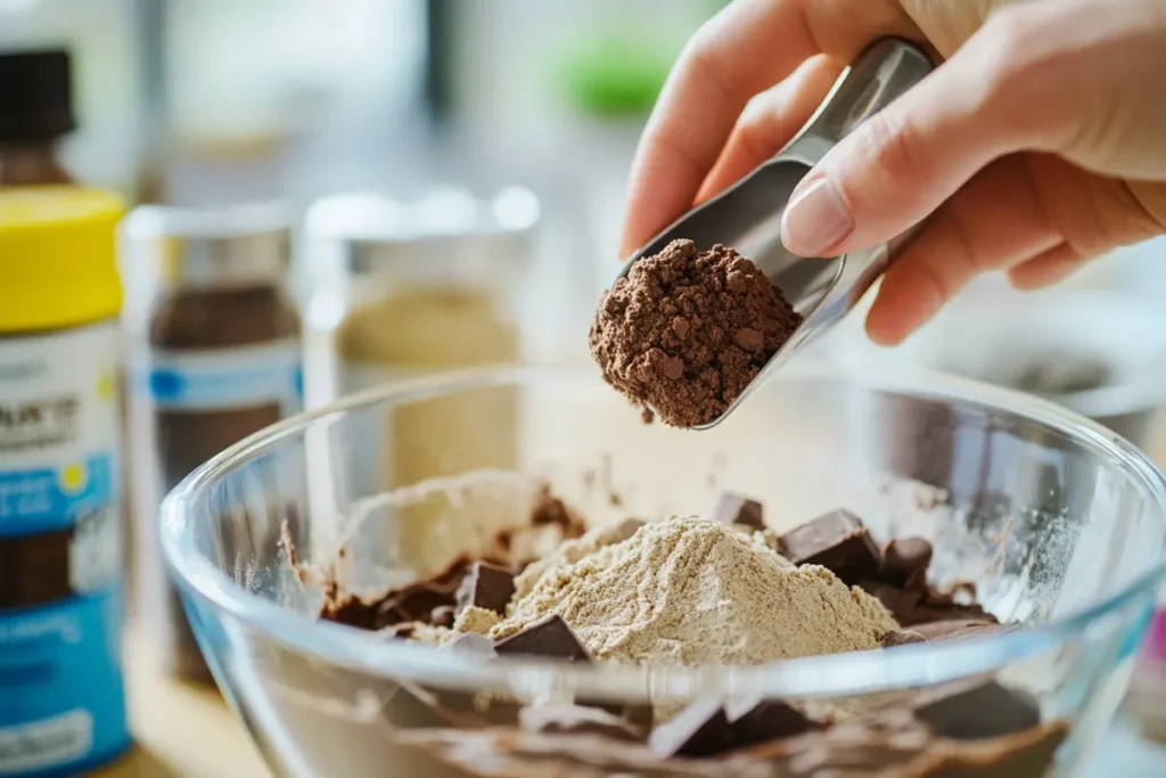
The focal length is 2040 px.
Input: What's the distance to the jar of brown granules at pixel (199, 367) from the camera position, in centimeters? No need to be exact. Number only.
Output: 56
Input: which is nearer, the metal jar lid at pixel (423, 231) or the metal measuring scoop at pixel (773, 189)
Output: metal measuring scoop
Input: Edge to edge, how wide is the metal measuring scoop at pixel (773, 189), in centimeters? No need to be exact. Number only.
Output: 4
Input: If you measured the mound of powder at pixel (699, 600) with a tape, what would you get along its longest side, in centimeters? No need to be exact. Number only.
Output: 8
